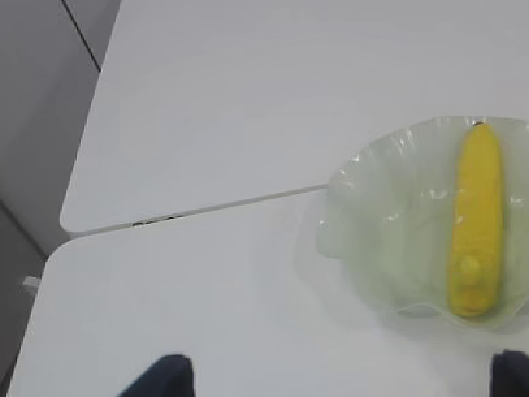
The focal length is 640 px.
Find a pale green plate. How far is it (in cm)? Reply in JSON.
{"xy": [386, 224], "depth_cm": 53.7}
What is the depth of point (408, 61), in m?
0.714
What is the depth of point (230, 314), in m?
0.516
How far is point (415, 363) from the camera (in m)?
0.453
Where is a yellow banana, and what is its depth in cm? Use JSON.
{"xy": [473, 280], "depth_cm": 39.4}
